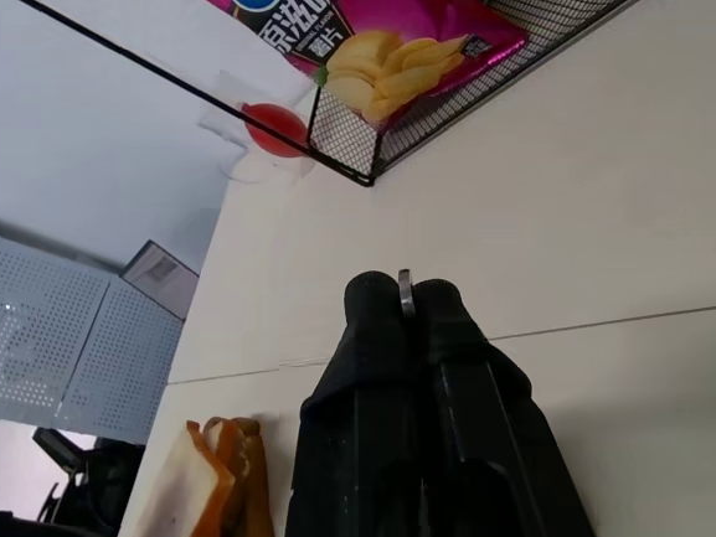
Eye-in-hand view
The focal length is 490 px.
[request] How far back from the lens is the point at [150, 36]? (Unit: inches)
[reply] 25.0 in
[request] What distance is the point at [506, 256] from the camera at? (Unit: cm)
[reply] 25.0 cm
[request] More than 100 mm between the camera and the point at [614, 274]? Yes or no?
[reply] yes
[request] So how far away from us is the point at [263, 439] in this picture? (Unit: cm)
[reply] 40.0 cm
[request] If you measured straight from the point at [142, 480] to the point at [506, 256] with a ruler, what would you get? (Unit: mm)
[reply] 624 mm
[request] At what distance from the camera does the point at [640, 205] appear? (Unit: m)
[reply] 0.198 m
